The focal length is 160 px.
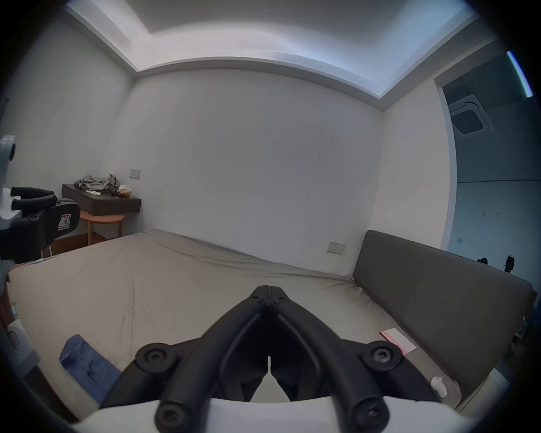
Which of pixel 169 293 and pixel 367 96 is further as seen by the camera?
pixel 367 96

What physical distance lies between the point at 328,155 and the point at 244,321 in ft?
5.093

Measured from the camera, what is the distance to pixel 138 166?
4.446 feet

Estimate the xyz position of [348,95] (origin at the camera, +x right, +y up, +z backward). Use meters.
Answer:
(0.851, 1.316, -1.349)

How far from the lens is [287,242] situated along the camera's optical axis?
143.8 centimetres

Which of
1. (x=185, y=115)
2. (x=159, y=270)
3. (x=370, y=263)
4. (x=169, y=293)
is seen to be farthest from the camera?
(x=185, y=115)

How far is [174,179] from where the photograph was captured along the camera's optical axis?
54.15 inches

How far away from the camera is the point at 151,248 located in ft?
3.138

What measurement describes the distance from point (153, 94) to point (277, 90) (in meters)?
1.488

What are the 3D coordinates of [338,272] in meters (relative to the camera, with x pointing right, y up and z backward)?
(0.666, -0.547, -1.469)

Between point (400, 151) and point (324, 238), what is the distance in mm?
1089

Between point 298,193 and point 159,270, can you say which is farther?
point 298,193

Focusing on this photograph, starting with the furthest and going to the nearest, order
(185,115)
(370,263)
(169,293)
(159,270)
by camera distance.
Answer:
(185,115) → (370,263) → (159,270) → (169,293)

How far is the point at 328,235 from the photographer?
1.442m

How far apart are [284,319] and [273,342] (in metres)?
0.027

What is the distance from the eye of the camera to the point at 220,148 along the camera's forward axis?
1363 mm

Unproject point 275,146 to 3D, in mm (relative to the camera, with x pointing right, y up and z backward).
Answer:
(45, 613, -1375)

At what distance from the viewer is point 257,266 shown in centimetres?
123.1

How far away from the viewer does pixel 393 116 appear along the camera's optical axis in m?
1.177

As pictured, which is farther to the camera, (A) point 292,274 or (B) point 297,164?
(B) point 297,164

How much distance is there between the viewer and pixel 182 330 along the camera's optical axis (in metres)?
0.430

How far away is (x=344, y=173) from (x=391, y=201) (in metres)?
0.497

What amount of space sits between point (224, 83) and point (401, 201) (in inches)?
78.71
